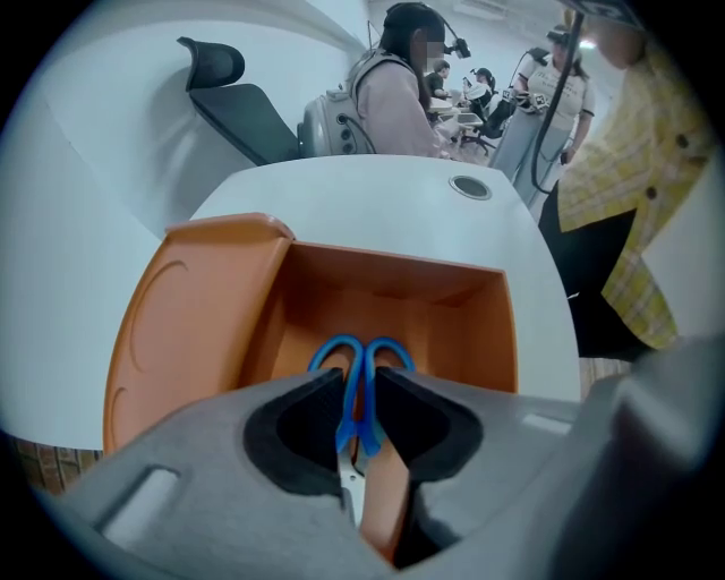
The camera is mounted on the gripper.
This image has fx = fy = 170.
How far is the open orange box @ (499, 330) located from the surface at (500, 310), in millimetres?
12
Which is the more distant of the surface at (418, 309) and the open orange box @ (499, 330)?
surface at (418, 309)
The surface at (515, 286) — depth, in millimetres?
144
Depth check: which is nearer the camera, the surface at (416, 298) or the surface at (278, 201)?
surface at (416, 298)
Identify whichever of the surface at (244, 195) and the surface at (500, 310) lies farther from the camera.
surface at (244, 195)
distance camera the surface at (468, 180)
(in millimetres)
226
